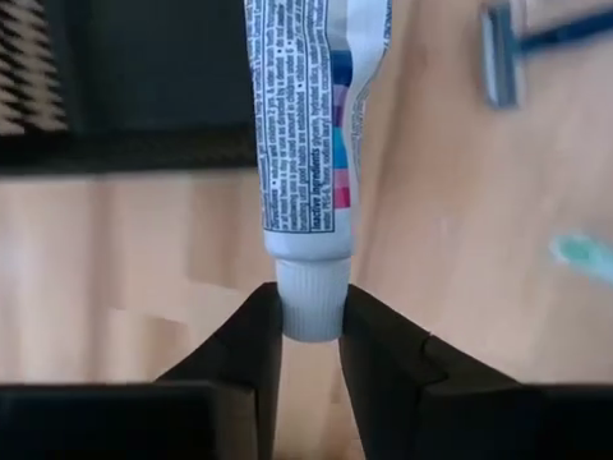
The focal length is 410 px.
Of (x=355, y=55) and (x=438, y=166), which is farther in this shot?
(x=438, y=166)

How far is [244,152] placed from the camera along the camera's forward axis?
0.509 feet

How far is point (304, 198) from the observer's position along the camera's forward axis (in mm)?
86

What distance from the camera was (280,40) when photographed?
0.266 feet

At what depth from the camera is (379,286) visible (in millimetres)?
219

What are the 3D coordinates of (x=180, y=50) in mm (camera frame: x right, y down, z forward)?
(-60, -85, 192)

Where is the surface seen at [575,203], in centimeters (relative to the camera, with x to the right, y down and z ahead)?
(12.2, -1.2, 19.7)

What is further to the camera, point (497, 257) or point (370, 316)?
point (497, 257)

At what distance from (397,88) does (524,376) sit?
0.162 m

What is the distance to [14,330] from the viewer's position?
0.258 meters

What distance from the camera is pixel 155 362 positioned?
251 millimetres

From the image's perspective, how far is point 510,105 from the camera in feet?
0.616

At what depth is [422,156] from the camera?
0.198 m

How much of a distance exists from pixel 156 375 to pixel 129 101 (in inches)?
6.51

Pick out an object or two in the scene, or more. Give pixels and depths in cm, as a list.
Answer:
- small toothpaste tube (317, 122): 8.4 cm

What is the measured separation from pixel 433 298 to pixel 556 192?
0.243 ft

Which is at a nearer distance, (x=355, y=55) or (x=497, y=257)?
(x=355, y=55)

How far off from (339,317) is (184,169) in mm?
94
